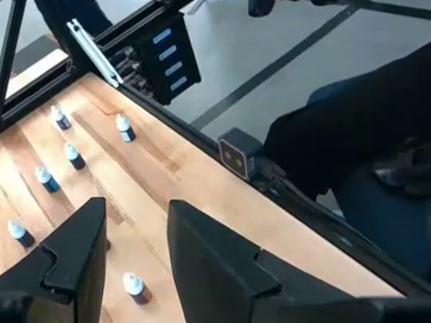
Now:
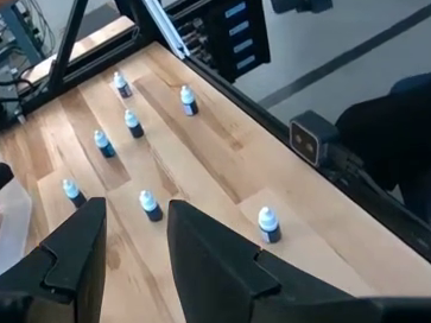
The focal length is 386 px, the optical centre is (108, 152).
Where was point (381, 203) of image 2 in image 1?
[307, 208]
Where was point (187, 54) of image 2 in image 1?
[120, 81]
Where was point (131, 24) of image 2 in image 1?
[64, 57]
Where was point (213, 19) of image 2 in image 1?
[142, 46]
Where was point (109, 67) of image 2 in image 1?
[47, 100]
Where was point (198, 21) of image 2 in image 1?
[129, 49]
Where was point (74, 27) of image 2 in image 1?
[6, 65]
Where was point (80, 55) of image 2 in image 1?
[16, 91]
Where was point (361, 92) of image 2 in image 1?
[289, 99]
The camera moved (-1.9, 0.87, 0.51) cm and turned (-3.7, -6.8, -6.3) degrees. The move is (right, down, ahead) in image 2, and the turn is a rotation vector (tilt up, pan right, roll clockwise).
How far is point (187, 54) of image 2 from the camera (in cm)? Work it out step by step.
In image 1: (120, 81)
Lens distortion: small
Corrected for the turn = (120, 81) rotated by (3.7, 6.8, 6.3) degrees = (176, 58)
Parallax in x = 176 − 187 = -11 px
Pixels from centre = 176 − 108 = 68 px
Depth = (focal length × move right − pixels from centre × move ahead) ÷ parallax = (386 × (-1.9) − 68 × 0.51) ÷ (-11) = (-733.4 − 34.68) ÷ (-11) = -768.08 ÷ (-11) = 69.8 cm
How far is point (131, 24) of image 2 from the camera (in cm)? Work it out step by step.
In image 1: (64, 57)
Lens distortion: small
Corrected for the turn = (64, 57) rotated by (3.7, 6.8, 6.3) degrees = (122, 29)
Parallax in x = 122 − 131 = -9 px, too small to triangulate
Estimated depth ≈ 86.4 cm
